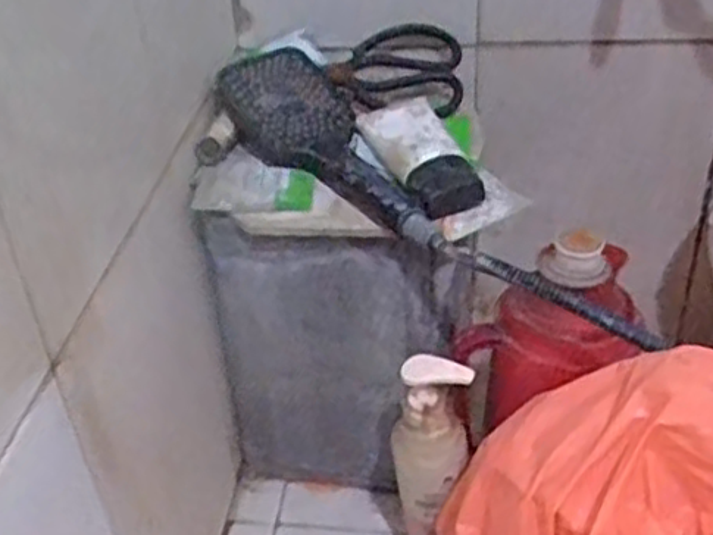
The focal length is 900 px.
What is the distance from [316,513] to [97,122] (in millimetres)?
487

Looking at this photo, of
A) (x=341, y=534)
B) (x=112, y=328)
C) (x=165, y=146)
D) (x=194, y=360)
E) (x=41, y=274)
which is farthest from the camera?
(x=341, y=534)

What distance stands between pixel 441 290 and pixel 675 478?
11.12 inches

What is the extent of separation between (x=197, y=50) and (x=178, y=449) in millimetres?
347

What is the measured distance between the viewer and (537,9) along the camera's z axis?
0.895m

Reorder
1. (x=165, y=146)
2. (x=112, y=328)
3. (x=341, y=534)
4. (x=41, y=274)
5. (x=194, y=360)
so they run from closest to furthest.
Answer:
1. (x=41, y=274)
2. (x=112, y=328)
3. (x=165, y=146)
4. (x=194, y=360)
5. (x=341, y=534)

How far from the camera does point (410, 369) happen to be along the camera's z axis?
2.291 ft

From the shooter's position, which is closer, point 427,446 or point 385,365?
point 427,446

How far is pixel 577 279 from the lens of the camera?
675 millimetres

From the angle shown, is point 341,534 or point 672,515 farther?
point 341,534

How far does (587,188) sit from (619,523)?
48.6 centimetres

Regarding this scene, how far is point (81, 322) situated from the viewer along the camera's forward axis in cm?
57.7

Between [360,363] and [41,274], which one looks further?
[360,363]

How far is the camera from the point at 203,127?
78.7 cm

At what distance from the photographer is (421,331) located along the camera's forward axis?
2.596 feet

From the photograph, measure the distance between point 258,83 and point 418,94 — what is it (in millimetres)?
160

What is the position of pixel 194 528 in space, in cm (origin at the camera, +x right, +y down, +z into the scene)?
(-14.9, 24.1, 82.6)

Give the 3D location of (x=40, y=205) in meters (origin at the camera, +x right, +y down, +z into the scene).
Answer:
(-0.186, -0.037, 0.523)

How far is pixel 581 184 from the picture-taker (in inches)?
37.94

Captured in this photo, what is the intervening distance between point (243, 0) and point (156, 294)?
13.66 inches

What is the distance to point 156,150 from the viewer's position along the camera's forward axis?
0.697 meters

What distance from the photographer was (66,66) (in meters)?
0.558

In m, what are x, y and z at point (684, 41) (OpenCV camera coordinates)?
(0.312, -0.215, 0.867)
